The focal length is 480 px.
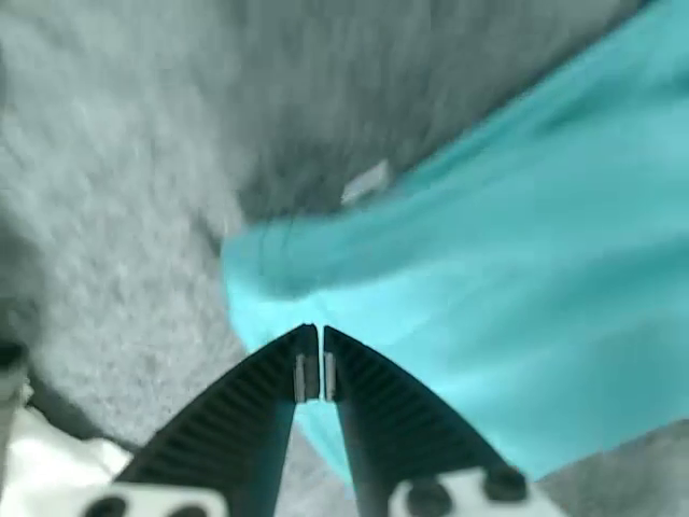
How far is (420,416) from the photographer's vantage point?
0.096 metres

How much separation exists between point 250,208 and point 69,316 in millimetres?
73

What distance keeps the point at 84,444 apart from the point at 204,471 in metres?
0.131

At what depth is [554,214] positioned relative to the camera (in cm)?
14.4

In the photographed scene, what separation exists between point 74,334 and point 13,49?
91mm

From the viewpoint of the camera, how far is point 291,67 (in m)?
0.131

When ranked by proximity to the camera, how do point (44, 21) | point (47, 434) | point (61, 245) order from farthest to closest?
point (47, 434), point (61, 245), point (44, 21)

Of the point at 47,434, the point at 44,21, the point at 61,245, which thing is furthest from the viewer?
the point at 47,434

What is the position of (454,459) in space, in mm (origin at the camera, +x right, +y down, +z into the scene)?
(19, 34, 84)

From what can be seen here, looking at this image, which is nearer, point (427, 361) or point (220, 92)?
point (220, 92)

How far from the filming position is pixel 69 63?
12.7 cm

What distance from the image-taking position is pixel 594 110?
0.139 meters

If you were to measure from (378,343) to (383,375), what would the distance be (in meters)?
0.049

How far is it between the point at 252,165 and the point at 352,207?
33 mm

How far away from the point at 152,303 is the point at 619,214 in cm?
14.9

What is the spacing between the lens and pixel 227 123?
137 mm

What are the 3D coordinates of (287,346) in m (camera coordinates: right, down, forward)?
(-0.014, 0.021, 0.120)

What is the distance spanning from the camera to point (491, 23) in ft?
0.424

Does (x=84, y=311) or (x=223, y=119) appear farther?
(x=84, y=311)

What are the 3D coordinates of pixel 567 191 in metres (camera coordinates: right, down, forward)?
(0.066, -0.020, 0.143)

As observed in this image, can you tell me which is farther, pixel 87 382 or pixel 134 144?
pixel 87 382

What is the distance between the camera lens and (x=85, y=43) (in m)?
0.125

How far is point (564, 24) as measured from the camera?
131mm
